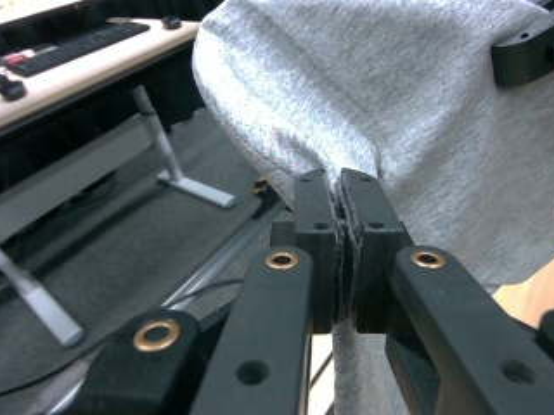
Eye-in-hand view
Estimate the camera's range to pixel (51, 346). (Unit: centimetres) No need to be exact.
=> about 132 centimetres
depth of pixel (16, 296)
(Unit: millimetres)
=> about 1534 millimetres
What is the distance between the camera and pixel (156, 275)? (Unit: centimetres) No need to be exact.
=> about 148 centimetres
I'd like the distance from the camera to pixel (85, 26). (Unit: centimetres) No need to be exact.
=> about 155 centimetres
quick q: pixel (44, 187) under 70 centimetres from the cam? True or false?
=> false
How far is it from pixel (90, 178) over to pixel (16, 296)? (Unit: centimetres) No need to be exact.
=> about 53 centimetres
